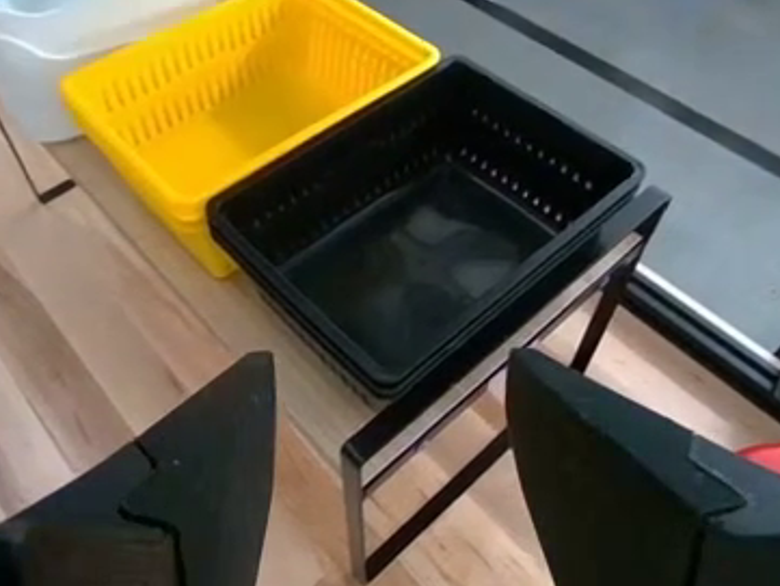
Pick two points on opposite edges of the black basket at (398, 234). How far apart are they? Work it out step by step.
Real size ≈ 11.7 cm
Edge pixels: (352, 118), (528, 317)
Size in the image = √((528 - 352)² + (317 - 118)²) = 266 px
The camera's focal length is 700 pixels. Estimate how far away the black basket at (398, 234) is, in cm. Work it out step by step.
Depth = focal length × real size / size in the image = 700 × 11.7 / 266 = 30.8 cm
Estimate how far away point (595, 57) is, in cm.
207.9
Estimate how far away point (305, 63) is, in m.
0.404
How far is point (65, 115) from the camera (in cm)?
36.5
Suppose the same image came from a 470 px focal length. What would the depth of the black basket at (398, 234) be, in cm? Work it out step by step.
Depth = focal length × real size / size in the image = 470 × 11.7 / 266 = 20.7 cm
